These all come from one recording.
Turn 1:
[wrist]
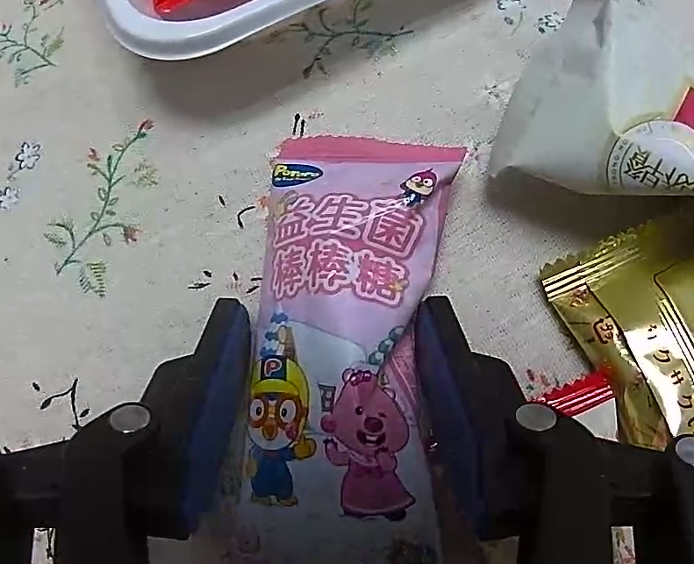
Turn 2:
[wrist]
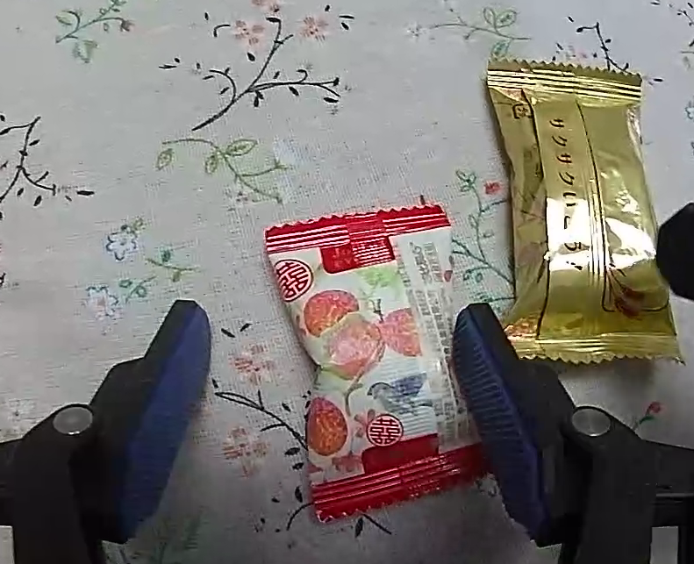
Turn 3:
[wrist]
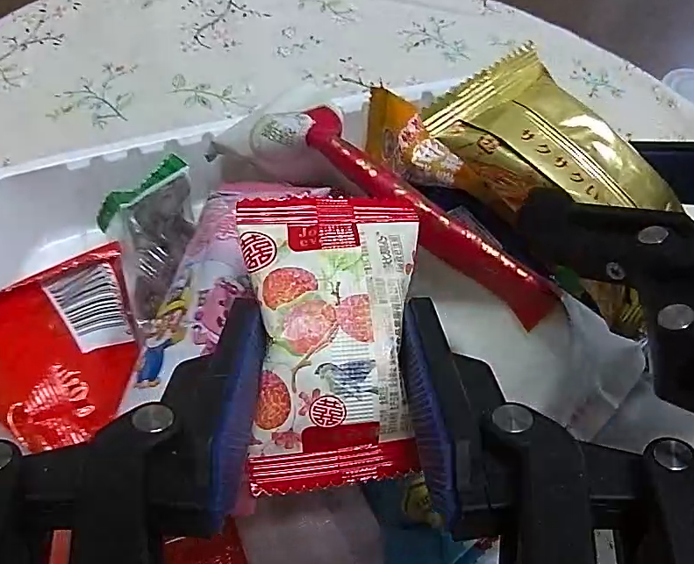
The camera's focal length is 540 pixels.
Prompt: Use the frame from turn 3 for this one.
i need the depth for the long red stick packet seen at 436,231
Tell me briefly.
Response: Depth: 15.5 centimetres.

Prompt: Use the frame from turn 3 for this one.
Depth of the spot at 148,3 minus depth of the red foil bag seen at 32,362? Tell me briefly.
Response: I'd say 12.6 centimetres.

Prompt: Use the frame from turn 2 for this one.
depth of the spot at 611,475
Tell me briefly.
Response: 7.3 centimetres from the camera.

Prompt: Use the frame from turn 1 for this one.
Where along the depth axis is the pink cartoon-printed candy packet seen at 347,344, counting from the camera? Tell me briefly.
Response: 10.9 centimetres or so.

